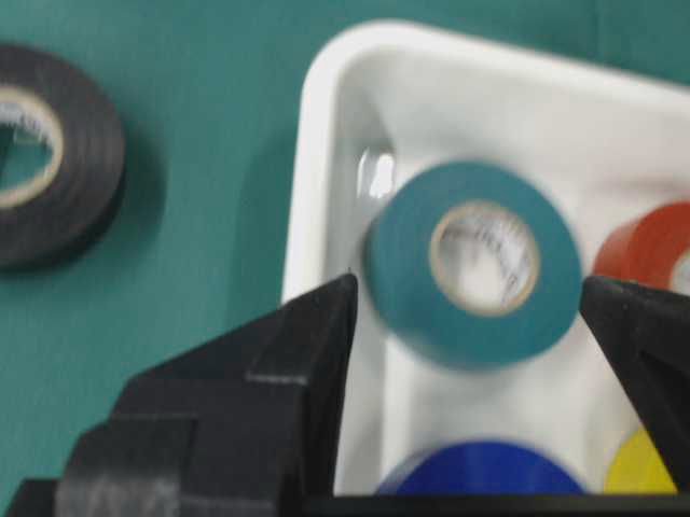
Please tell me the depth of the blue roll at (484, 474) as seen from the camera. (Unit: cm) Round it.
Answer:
21 centimeters.
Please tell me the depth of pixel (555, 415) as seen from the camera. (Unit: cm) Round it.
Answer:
24 centimeters.
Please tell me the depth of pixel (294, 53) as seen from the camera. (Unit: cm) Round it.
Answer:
26 centimeters.
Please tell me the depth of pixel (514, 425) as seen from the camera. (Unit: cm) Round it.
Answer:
24 centimeters.
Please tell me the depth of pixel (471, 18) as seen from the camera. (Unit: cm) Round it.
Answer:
29 centimeters.
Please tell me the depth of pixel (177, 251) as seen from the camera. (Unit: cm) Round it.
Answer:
23 centimeters.
